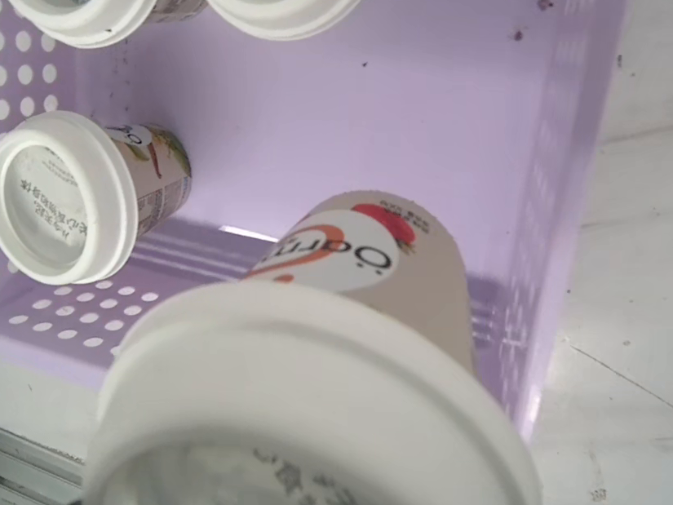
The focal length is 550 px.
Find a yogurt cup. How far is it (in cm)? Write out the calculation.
Position in the image: (86, 185)
Opposite edges: (69, 283), (97, 124)
Span in pixels = √((97 − 69)² + (283 − 124)²) = 161 px
Actual span ≈ 6.3 cm
Depth = focal length × actual span / span in pixels = 550 × 6.3 / 161 = 21.5 cm
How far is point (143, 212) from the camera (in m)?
0.25
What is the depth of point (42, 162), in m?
0.23
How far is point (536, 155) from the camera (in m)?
0.22
